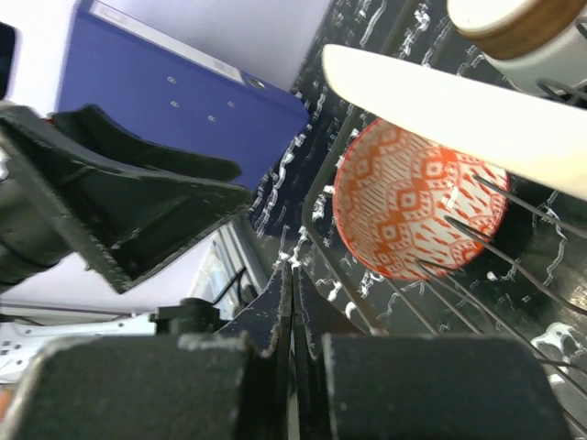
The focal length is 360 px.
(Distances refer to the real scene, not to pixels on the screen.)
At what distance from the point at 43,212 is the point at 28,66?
467mm

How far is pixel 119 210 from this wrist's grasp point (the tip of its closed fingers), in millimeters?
100

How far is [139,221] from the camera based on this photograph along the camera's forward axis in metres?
0.190

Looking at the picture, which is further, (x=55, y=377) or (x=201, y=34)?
(x=201, y=34)

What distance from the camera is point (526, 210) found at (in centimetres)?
25.8

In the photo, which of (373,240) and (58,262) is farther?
(373,240)

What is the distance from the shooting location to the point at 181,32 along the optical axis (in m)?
0.543

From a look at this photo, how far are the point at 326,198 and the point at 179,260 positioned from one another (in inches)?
17.12

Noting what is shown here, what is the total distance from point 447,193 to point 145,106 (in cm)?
39.7

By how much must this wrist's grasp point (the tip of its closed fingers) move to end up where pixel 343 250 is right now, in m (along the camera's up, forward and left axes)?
(-0.011, 0.266, -0.055)

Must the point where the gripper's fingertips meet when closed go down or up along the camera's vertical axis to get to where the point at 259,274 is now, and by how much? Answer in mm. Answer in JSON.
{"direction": "down", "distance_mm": 61}

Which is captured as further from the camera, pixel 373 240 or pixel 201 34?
pixel 201 34

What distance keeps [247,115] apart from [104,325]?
0.335m

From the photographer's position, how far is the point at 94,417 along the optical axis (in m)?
0.030

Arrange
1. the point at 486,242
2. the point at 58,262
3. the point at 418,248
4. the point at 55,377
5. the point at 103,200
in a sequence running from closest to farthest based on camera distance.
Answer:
the point at 55,377 < the point at 103,200 < the point at 58,262 < the point at 486,242 < the point at 418,248

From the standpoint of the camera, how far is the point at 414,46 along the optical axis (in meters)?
0.393

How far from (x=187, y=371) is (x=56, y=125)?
0.804ft

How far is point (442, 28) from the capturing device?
1.192 feet

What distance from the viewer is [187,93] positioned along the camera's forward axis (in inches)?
18.62

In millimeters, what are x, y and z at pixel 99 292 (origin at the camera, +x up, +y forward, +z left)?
(-143, 737, 408)

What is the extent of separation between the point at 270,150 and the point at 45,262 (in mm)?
406

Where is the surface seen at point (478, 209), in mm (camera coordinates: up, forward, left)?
(10, 255, -129)

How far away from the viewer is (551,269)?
23.7cm

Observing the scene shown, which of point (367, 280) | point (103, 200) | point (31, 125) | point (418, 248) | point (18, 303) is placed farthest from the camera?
point (18, 303)

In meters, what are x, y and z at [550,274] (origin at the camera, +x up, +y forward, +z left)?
(-0.034, 0.236, -0.169)

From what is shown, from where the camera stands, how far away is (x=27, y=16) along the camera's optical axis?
0.471 meters

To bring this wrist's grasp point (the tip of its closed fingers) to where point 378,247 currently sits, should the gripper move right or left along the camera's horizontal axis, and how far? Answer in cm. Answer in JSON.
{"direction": "right", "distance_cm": 6.3}
